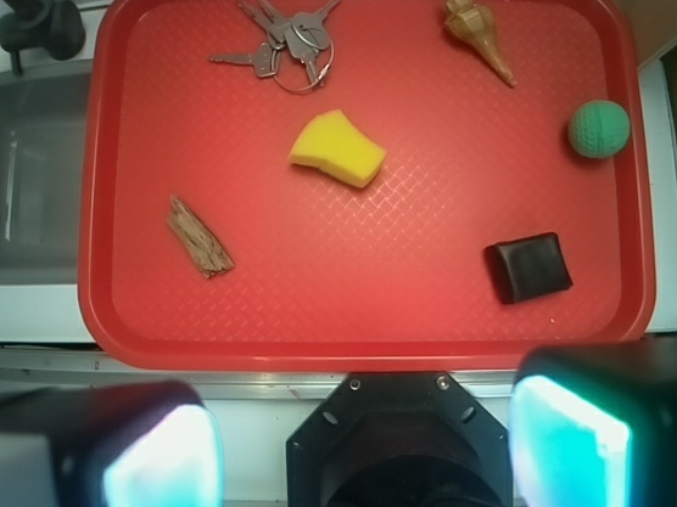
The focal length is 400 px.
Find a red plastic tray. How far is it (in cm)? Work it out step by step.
Position in the image: (123, 333)
Edge pixels: (84, 169), (645, 169)
Apparent size = 645 - 84 = 561 px
True size ≈ 41.4 cm
Depth = focal length × true size / apparent size = 400 × 41.4 / 561 = 29.5 cm
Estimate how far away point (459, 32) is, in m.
0.288
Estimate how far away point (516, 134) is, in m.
0.301
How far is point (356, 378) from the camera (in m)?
0.277
